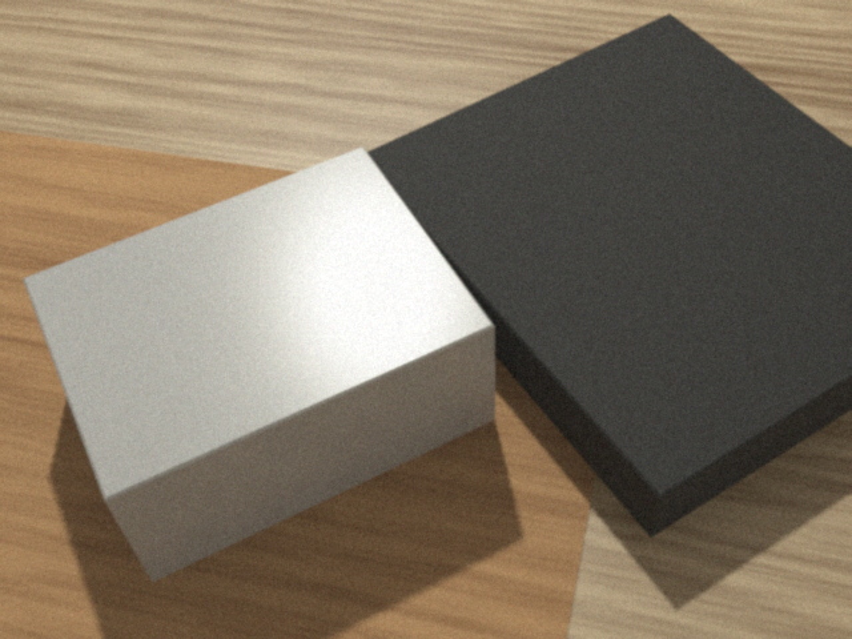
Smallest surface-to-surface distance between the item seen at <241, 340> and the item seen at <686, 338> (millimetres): 8
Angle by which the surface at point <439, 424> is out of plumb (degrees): 0
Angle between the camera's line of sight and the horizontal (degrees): 51
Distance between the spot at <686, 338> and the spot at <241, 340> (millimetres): 150
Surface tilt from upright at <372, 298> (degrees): 90
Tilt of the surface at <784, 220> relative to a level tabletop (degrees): 0
